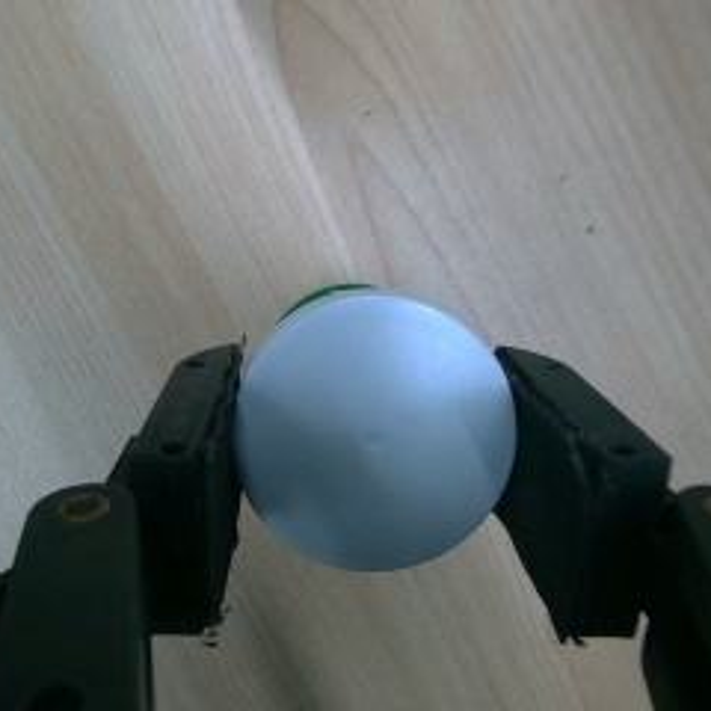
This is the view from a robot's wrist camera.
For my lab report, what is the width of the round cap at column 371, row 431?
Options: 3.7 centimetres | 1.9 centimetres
3.7 centimetres
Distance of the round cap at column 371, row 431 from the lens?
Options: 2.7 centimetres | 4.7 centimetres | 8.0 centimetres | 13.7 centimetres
8.0 centimetres
